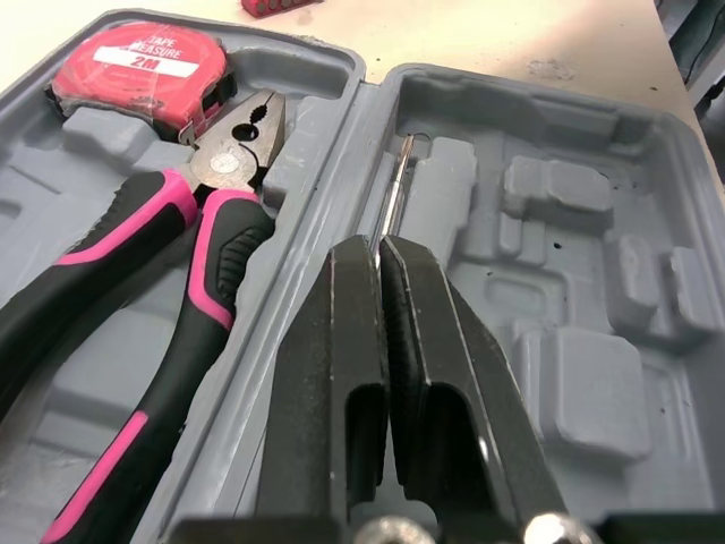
How far is the thin steel shaft seen at x=397, y=188 from me, looking through this camera?
A. 3 centimetres B. 31 centimetres C. 15 centimetres D. 7 centimetres

C

Tell me the distance from the viewpoint to point x=537, y=17.
A. 27 centimetres B. 16 centimetres

A

How far off is point x=607, y=364 from whoever took this picture?
A. 4 centimetres B. 5 centimetres C. 8 centimetres D. 11 centimetres

D

Which is the more distant of point x=152, y=81 and point x=566, y=341?
A. point x=566, y=341 B. point x=152, y=81

B

What is the distance between the camera and point x=116, y=316?
A. 12 centimetres B. 6 centimetres

A

What's the distance from my viewpoint to point x=195, y=273?
A. 3 centimetres B. 12 centimetres C. 6 centimetres D. 2 centimetres

B

